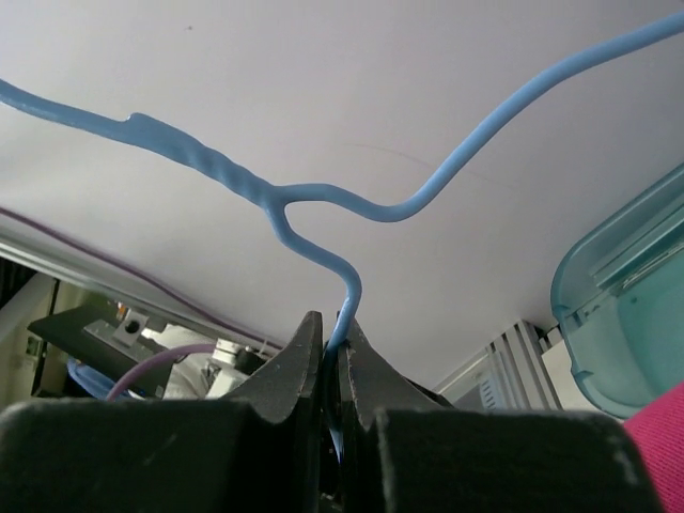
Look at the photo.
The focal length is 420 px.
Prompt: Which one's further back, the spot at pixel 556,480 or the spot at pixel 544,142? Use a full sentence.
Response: Between the spot at pixel 556,480 and the spot at pixel 544,142, the one lying at greater depth is the spot at pixel 544,142.

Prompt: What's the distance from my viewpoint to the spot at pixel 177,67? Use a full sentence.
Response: The range from the camera to the spot at pixel 177,67 is 49.1 cm.

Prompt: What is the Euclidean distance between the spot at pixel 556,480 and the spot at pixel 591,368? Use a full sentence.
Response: The 3D distance between the spot at pixel 556,480 and the spot at pixel 591,368 comes to 54.6 cm.

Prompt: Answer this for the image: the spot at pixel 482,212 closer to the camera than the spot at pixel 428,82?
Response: No.

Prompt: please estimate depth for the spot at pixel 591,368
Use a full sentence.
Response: The picture puts the spot at pixel 591,368 at a depth of 48.7 cm.

